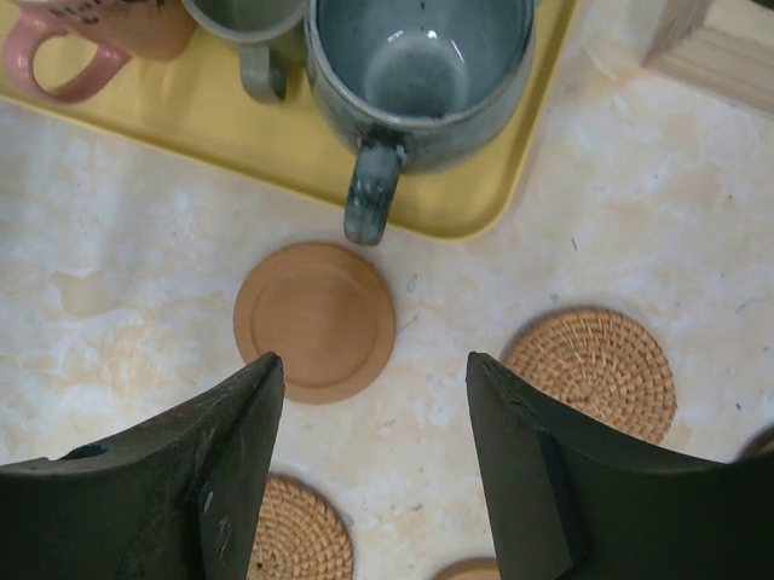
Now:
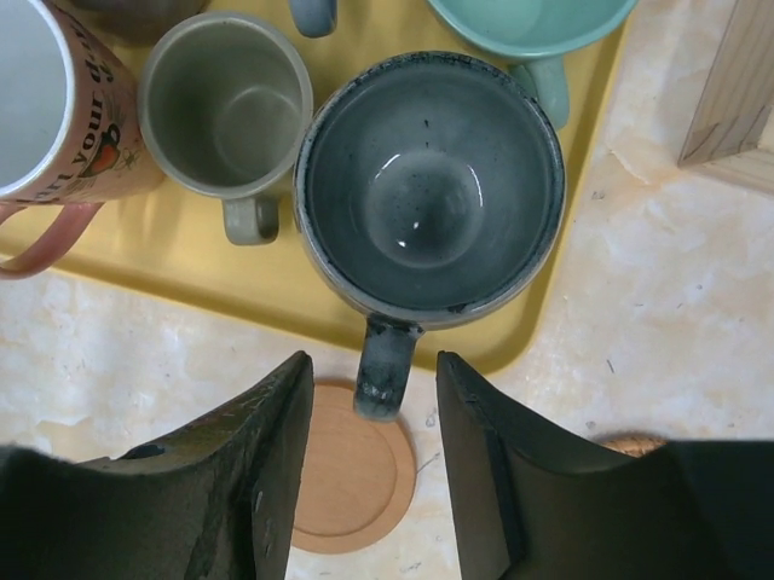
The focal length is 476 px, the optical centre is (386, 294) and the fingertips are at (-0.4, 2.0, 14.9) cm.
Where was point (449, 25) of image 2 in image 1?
out of view
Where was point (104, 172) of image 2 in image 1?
[138, 4]
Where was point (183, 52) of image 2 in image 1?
out of view
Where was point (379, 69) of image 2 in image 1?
out of view
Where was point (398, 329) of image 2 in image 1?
[387, 146]
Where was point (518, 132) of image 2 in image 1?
out of view
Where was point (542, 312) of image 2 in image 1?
[515, 184]
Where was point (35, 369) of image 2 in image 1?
[52, 223]
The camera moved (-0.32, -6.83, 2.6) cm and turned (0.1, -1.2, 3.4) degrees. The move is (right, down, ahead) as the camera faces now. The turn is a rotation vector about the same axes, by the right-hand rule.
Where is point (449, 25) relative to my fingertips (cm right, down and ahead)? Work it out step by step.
Match in image 1: out of view, so can't triangulate
Depth ≈ 16.1 cm
Right of the camera = (x - centre x) · depth / focal length = (449 - 386) · 16.1 / 476 = 2.1 cm
Down from the camera = (y - centre y) · depth / focal length = (25 - 294) · 16.1 / 476 = -9.1 cm
From the fingertips = (right, down, depth) - fingertips = (2.1, -9.1, 16.1) - (-0.4, 2.0, 14.9) = (2.5, -11.1, 1.2) cm
Would the fingertips close on that exact spot? no
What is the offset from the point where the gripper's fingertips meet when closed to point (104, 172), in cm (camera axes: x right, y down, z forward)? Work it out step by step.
Match in image 1: (138, 4)
Lens distortion: small
Without the rotation = (138, 4) rotated by (-0.1, 1.2, -3.4) degrees = (134, 23)
Disparity in y = 23 - 172 = -149 px
Pixels from centre = 23 - 294 = -271 px
Depth = (focal length · move down - pixels from centre · move ahead) / disparity = (476 · (-6.83) - (-271) · 2.6) / (-149) = (-3251.08 - (-704.6)) / (-149) = -2546.48 / (-149) = 17.1 cm
Right of the camera = (x - centre x) · depth / focal length = (104 - 386) · 17.1 / 476 = -10.1 cm
Down from the camera = (y - centre y) · depth / focal length = (172 - 294) · 17.1 / 476 = -4.4 cm
From the fingertips = (right, down, depth) - fingertips = (-10.1, -4.4, 17.1) - (-0.4, 2.0, 14.9) = (-9.7, -6.4, 2.2) cm
Would the fingertips close on that exact spot? no
